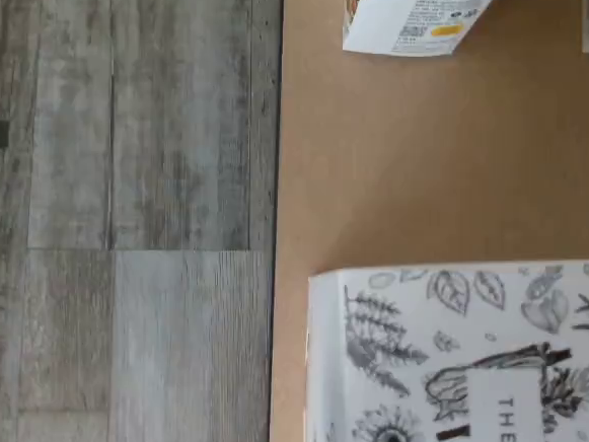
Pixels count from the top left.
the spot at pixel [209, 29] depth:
40 cm
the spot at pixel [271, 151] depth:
39 cm
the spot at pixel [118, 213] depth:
38 cm
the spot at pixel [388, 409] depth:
12 cm
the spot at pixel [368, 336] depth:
13 cm
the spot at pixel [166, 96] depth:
39 cm
